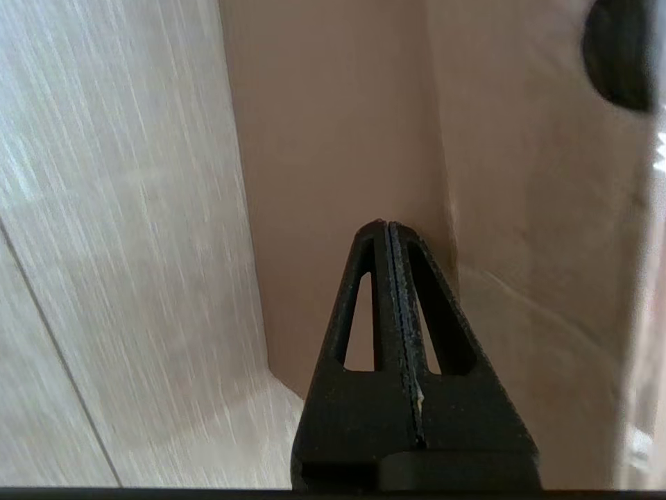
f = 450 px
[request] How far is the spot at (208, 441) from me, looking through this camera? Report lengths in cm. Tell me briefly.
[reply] About 21.4 centimetres.
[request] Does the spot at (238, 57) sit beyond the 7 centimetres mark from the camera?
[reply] yes
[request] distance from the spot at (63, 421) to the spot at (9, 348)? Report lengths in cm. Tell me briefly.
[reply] Approximately 3.7 centimetres.
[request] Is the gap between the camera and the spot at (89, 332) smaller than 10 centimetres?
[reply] no
